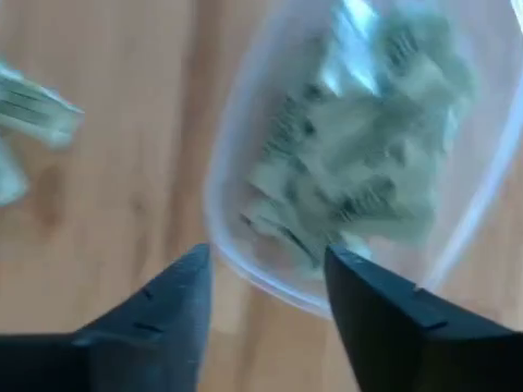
I want to point straight at the bowl at 244,261. In my camera view, up or down? Down, in its own frame.
Could you work out how far sideways the hand has to go to line up with the bowl at 244,261? A rough figure will do. It comes to 7 mm to the left.
Determine the axial distance between the fingertips and the bowl at 244,261. A rough figure will do. About 59 mm, forward only.
